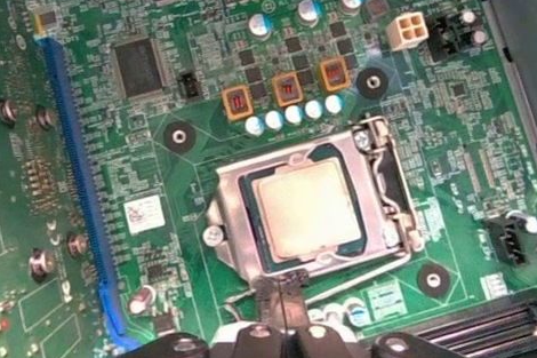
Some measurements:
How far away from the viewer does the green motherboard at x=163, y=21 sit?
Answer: 17.2 centimeters
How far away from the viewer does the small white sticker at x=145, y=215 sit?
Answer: 16.5 centimeters
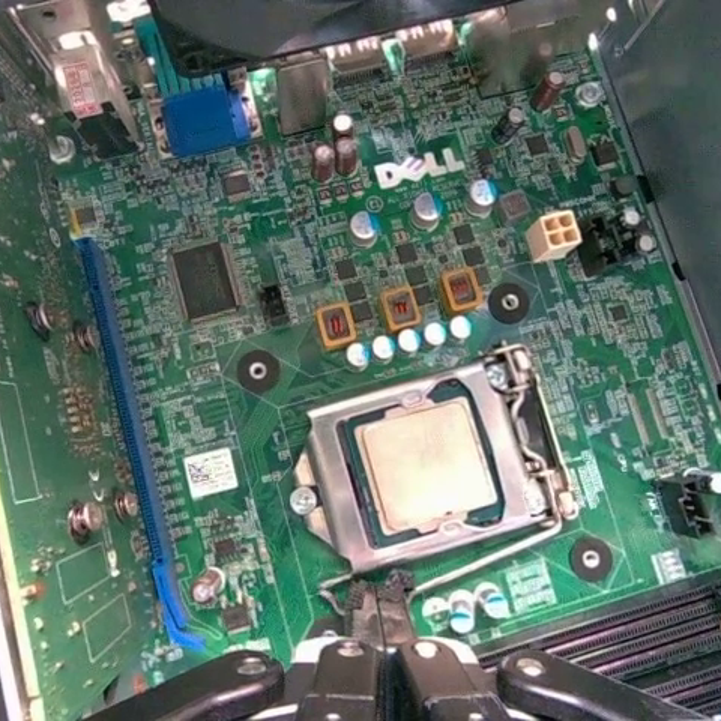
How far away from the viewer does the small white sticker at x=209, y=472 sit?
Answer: 16.4 centimeters
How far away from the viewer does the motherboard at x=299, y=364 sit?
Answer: 16.8 centimeters
